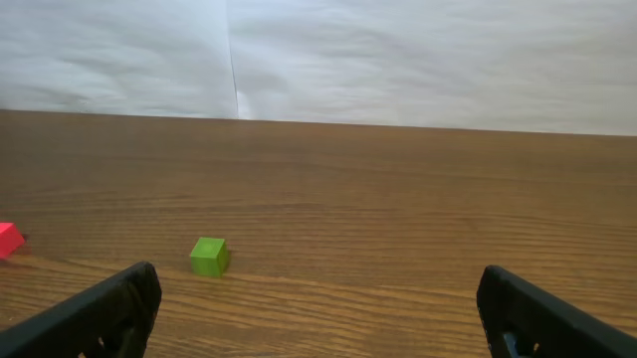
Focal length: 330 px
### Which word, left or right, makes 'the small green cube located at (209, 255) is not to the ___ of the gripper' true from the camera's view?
right

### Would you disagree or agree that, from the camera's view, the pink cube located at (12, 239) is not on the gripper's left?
disagree

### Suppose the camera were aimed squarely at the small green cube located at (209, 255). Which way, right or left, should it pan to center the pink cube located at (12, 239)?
left

